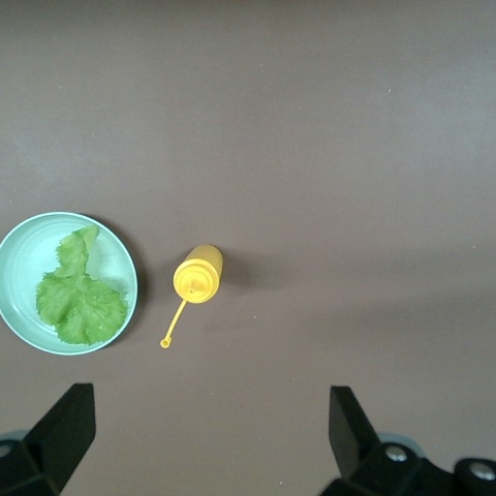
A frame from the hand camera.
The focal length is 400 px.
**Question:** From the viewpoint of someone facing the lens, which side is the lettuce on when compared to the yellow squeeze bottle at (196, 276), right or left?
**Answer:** right

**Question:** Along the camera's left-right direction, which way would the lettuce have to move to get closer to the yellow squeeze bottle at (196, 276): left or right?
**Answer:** right

